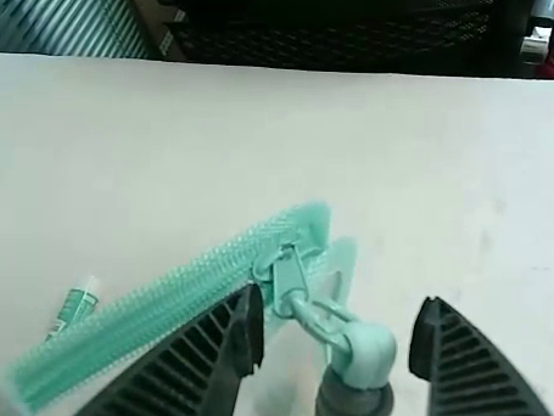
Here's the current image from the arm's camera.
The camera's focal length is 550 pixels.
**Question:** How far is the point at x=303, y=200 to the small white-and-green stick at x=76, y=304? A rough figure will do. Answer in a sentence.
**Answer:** In the real scene, the point at x=303, y=200 and the small white-and-green stick at x=76, y=304 are separated by 15 centimetres, point to point.

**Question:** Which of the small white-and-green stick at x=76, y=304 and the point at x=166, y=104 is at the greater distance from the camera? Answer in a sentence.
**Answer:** In this photo, of the small white-and-green stick at x=76, y=304 and the point at x=166, y=104, the more distant one is the point at x=166, y=104.

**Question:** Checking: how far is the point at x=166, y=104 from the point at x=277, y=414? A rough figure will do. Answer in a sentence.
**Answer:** From the point at x=166, y=104 to the point at x=277, y=414 it is 24 centimetres.

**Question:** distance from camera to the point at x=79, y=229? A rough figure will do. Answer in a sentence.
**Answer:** The camera sees the point at x=79, y=229 at a depth of 37 centimetres.

